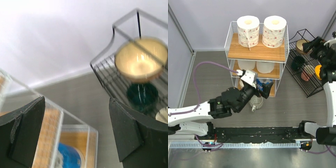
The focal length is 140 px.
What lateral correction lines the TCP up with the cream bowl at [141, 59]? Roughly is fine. Right by 7 inches.
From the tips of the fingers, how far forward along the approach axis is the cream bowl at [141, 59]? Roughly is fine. About 9 inches.
